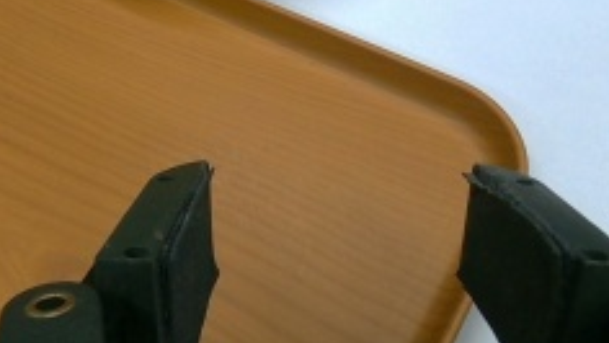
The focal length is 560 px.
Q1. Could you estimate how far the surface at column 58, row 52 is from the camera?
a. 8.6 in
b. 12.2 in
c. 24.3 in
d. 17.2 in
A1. a. 8.6 in

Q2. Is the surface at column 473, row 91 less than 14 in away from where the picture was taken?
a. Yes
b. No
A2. a. Yes

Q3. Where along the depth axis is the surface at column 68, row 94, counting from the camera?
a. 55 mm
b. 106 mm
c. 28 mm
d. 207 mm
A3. d. 207 mm

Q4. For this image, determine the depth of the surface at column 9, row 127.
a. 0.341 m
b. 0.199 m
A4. b. 0.199 m

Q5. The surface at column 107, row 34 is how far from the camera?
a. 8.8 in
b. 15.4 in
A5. a. 8.8 in

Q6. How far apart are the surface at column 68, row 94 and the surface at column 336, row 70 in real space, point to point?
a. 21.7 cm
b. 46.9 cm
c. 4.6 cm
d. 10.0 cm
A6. d. 10.0 cm

